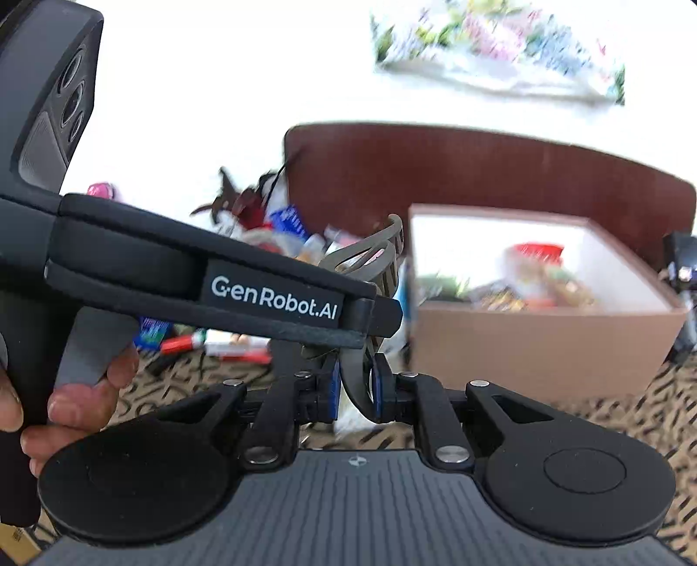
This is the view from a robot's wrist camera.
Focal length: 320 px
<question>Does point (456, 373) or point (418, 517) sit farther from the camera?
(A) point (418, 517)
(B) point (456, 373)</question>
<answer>B</answer>
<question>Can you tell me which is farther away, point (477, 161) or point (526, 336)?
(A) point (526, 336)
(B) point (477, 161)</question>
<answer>B</answer>
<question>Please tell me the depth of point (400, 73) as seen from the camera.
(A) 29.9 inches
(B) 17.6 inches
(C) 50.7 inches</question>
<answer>B</answer>
